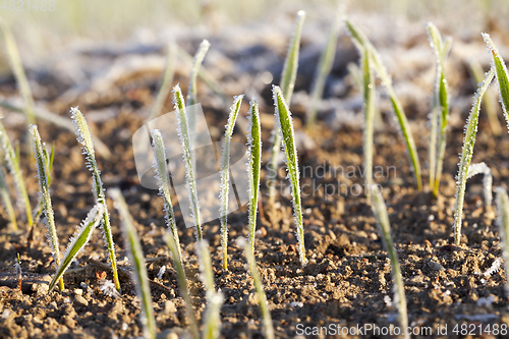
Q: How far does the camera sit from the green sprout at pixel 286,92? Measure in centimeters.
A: ~25.4 cm
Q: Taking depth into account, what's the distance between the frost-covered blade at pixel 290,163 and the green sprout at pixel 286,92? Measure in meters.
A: ~0.054 m
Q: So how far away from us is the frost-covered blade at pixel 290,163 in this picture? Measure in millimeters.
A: ~210 mm
